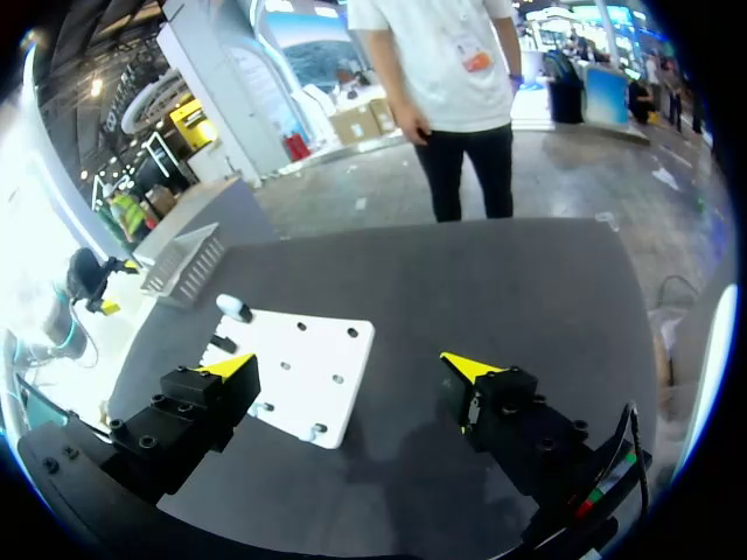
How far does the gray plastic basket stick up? 3.1 inches
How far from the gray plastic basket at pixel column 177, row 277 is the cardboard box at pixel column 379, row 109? 111.2 inches
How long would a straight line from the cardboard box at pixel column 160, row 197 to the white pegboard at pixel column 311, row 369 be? 183.3 inches
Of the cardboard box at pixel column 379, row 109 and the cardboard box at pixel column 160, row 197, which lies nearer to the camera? the cardboard box at pixel column 379, row 109
